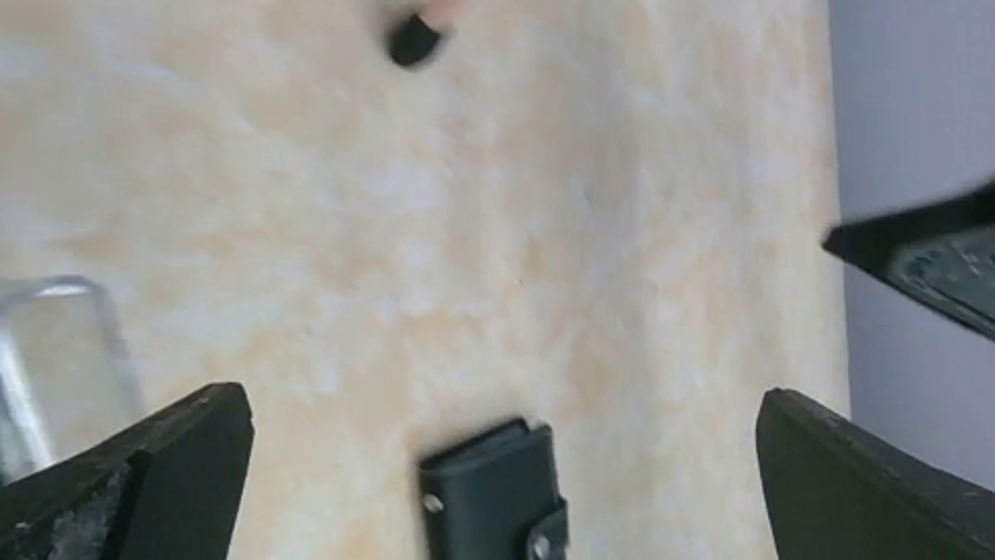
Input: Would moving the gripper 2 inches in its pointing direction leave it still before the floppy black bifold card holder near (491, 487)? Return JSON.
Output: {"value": true}
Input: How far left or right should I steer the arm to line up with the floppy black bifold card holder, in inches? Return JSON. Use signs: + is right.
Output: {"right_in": -0.1}
